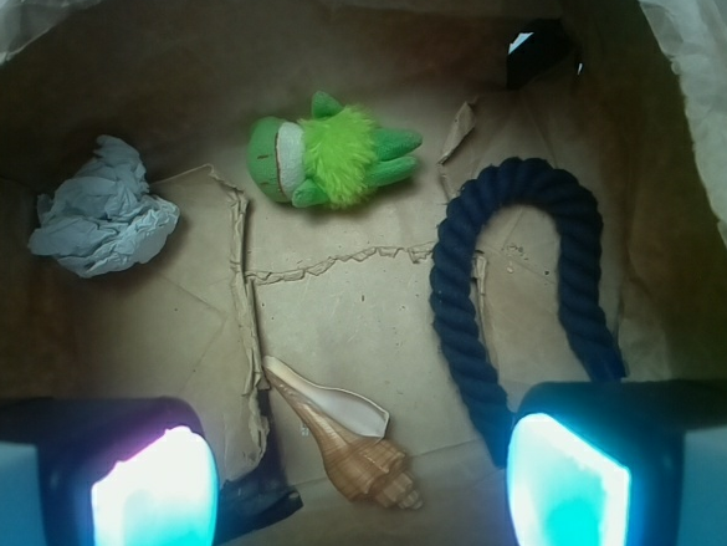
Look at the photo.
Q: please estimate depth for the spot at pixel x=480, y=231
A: Estimated at 19.4 centimetres.
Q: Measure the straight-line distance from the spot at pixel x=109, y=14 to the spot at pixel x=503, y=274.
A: Somewhere around 18.6 centimetres.
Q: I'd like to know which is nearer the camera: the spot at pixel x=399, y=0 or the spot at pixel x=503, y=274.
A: Going with the spot at pixel x=399, y=0.
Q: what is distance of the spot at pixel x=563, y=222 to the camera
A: Maybe 18.8 centimetres.
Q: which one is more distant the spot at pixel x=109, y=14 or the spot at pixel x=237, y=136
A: I think the spot at pixel x=237, y=136.
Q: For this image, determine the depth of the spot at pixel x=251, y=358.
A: Maybe 18.0 centimetres.
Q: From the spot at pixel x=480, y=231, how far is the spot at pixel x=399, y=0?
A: I get 10.5 centimetres.
